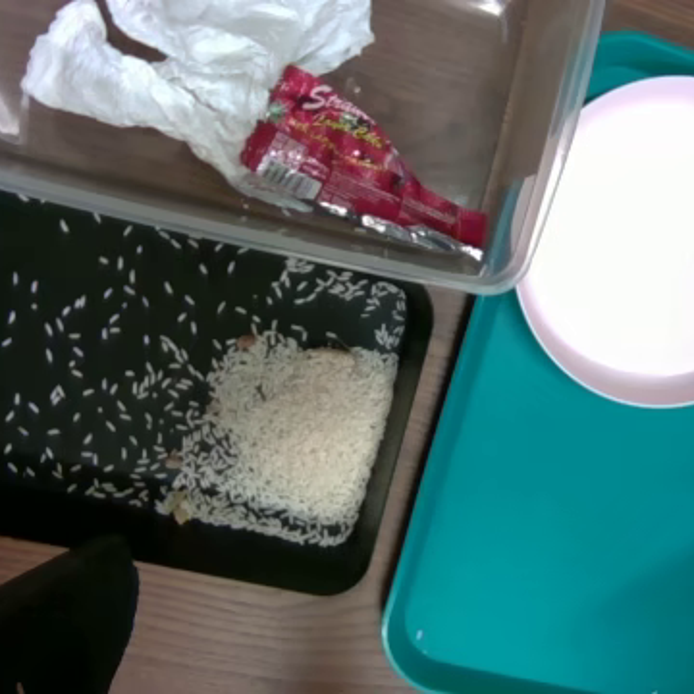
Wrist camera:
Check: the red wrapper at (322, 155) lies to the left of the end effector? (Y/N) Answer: Y
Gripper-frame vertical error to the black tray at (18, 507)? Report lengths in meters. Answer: 0.166 m down
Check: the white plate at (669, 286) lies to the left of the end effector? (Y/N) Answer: N
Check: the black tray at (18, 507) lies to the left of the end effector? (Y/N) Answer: Y
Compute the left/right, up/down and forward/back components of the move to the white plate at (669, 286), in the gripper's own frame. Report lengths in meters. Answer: 0.139 m to the right, 0.059 m down, 0.284 m forward
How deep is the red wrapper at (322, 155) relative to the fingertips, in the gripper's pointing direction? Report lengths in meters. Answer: ~0.264 m
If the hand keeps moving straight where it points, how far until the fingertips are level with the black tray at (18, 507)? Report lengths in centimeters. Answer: ~20.7 cm
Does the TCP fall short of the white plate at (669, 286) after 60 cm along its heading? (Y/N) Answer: N
